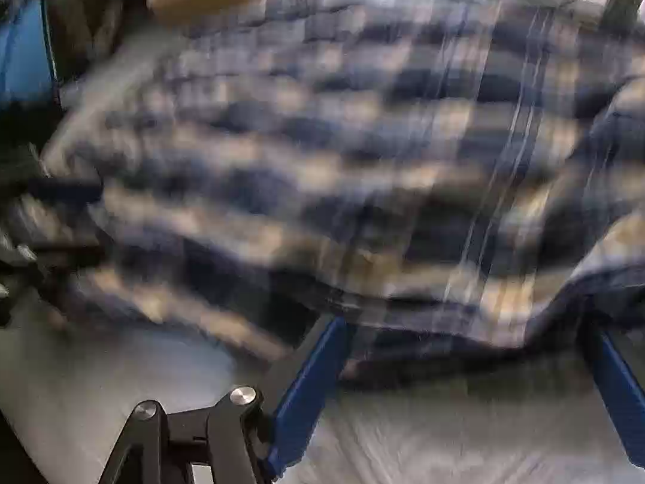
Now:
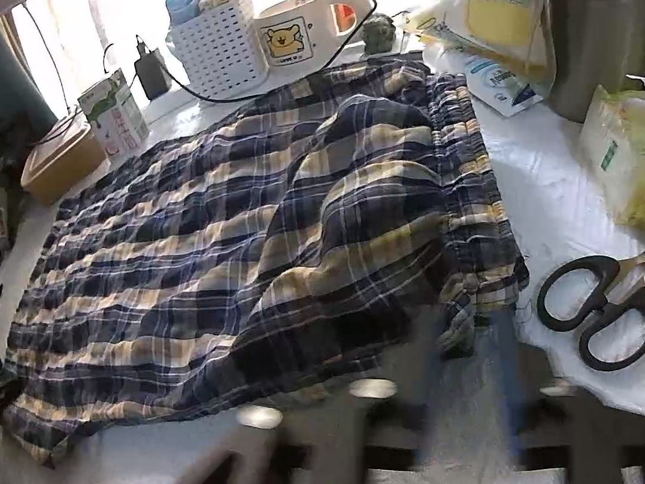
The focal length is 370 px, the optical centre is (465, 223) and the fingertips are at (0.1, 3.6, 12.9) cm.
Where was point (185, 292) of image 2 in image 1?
[399, 186]
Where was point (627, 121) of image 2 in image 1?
out of view
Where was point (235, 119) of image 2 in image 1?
[493, 9]
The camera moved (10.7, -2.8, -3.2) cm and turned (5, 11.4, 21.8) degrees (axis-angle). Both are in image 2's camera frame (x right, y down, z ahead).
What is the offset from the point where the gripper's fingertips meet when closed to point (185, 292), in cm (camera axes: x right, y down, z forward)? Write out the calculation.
Match in image 1: (399, 186)
Lens distortion: too large to triangulate
Depth by eye: about 16.4 cm
Right of the camera: about -16.0 cm
Down from the camera: about 4.0 cm
Offset = (right, down, depth) - fingertips = (-16.0, 4.0, 16.4) - (0.1, 3.6, 12.9) = (-16.1, 0.4, 3.5) cm
Between the fingers? no
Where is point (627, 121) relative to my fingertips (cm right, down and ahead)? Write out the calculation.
Match in image 1: out of view, so can't triangulate
Depth by eye: about 19.1 cm
Right of the camera: about 9.3 cm
Down from the camera: about -5.8 cm
Offset = (right, down, depth) - fingertips = (9.3, -5.8, 19.1) - (0.1, 3.6, 12.9) = (9.2, -9.4, 6.2) cm
Between the fingers? no
